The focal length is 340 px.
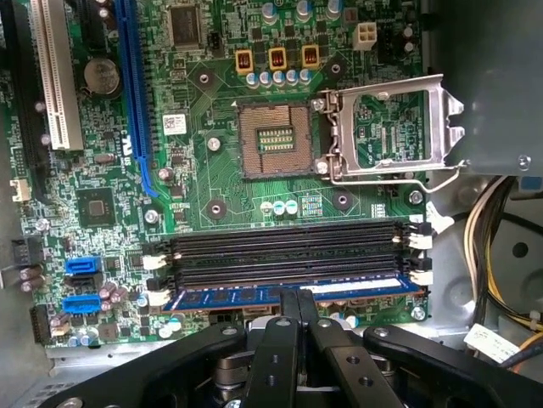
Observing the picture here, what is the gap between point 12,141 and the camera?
0.641 ft

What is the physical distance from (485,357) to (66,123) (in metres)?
0.275

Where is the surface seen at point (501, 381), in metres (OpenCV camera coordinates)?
(0.056, 0.042, 0.081)

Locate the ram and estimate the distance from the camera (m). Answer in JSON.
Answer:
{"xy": [255, 297], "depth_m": 0.181}

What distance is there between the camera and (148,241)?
0.202m

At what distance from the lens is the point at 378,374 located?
8.2 cm

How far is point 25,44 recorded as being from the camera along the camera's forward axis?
183 millimetres

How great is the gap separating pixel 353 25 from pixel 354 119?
2.03 inches

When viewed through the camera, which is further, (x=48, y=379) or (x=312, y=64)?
(x=48, y=379)

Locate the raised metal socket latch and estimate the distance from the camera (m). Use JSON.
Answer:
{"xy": [394, 127], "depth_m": 0.194}

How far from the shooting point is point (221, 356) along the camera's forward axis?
10.6cm

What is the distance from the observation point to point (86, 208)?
19.9 centimetres

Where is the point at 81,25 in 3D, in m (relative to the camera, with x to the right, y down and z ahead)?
(-0.105, -0.099, 0.181)

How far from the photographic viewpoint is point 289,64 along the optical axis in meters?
0.189

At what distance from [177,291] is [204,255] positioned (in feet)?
0.087

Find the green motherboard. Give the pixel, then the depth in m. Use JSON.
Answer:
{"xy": [213, 162], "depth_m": 0.197}

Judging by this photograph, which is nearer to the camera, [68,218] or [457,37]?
[457,37]

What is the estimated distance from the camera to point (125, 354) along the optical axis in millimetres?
218

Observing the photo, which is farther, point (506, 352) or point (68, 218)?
point (68, 218)

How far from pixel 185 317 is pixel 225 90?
13.9cm
